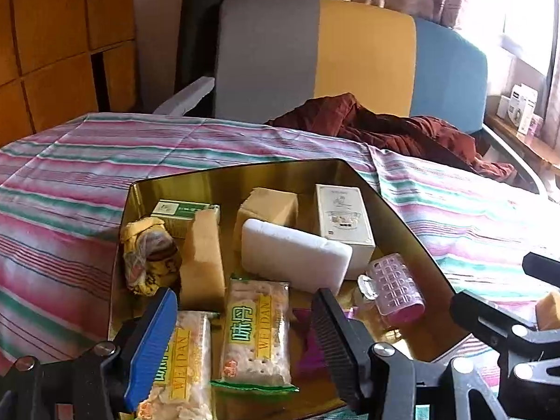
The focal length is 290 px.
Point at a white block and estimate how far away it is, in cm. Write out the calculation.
Pixel: (292, 254)
Edges: (241, 244), (345, 274)
Size in pixels = √((345 − 241)² + (274 − 244)²) = 108 px
Real size ≈ 9.4 cm
Distance = focal length × real size ÷ size in pixels = 290 × 9.4 ÷ 108 = 25.2 cm
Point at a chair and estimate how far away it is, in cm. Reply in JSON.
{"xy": [343, 50], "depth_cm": 86.2}
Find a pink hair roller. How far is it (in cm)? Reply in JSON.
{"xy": [399, 285], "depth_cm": 22.0}
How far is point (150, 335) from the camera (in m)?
0.088
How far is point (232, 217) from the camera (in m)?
0.346
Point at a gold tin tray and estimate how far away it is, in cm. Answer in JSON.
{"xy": [404, 226], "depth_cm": 25.7}
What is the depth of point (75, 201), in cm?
37.7
